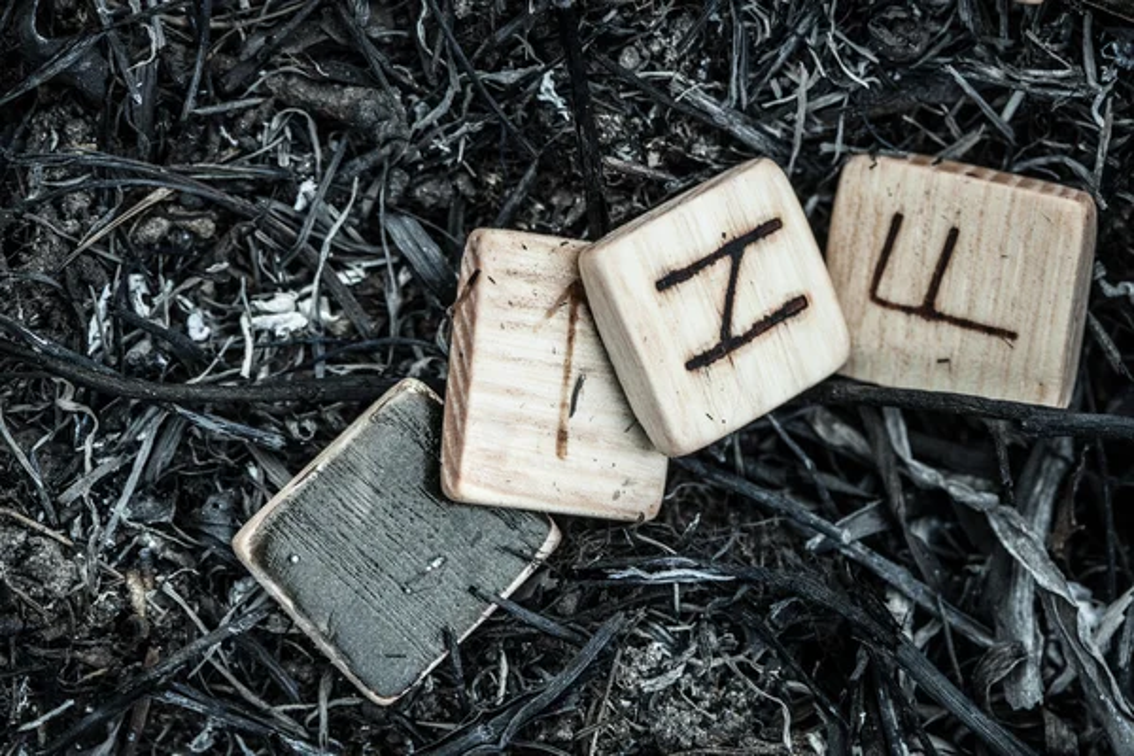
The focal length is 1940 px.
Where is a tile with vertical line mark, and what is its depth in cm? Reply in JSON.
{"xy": [537, 392], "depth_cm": 18.5}
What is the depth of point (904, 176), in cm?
19.0
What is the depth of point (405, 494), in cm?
18.6
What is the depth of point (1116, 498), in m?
0.202
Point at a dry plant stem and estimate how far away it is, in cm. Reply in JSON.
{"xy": [845, 549], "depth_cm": 19.6}
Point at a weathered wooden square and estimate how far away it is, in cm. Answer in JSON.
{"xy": [388, 547], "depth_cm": 18.5}
